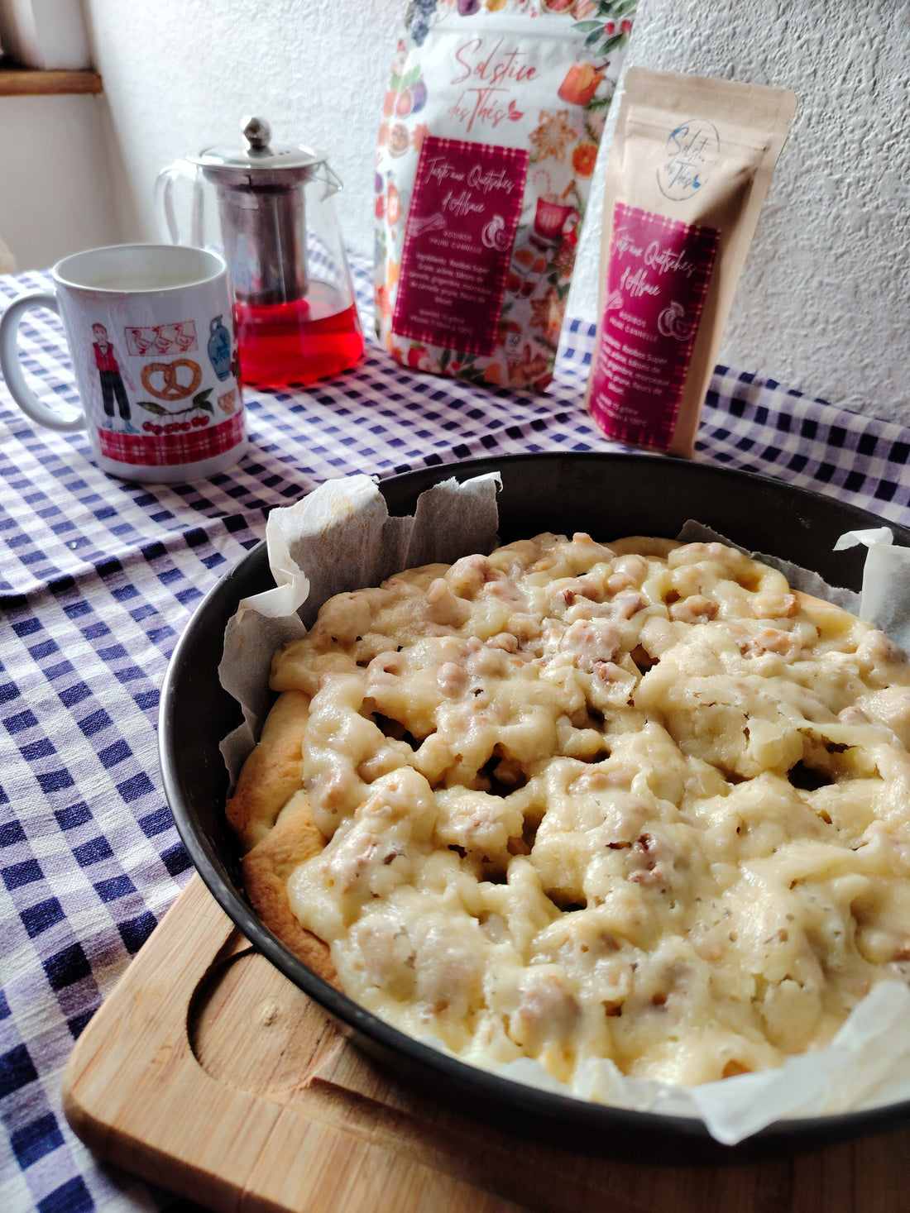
<question>How far from the camera would you say the kraft paper tea pouch @ (677, 246) is?
A. 631 mm B. 1196 mm C. 333 mm</question>
<answer>A</answer>
<question>How far from the camera would you say the point at (883, 846) is?
A. 426 mm B. 862 mm C. 104 mm D. 210 mm</question>
<answer>A</answer>
<question>How far from the camera would you say the teapot metal lid is?
A. 685 mm B. 1692 mm C. 2658 mm D. 1077 mm</question>
<answer>A</answer>
<question>How far from the camera would you say the pink label on tea pouch @ (649, 324) is?
A. 651 mm B. 1011 mm</question>
<answer>A</answer>
<question>How far from the camera would you say the glass teapot is?
A. 103 mm B. 710 mm C. 196 mm D. 373 mm</question>
<answer>B</answer>
<question>How far from the camera would you say the teapot handle @ (168, 202) is?
A. 251 mm B. 735 mm C. 430 mm</question>
<answer>B</answer>
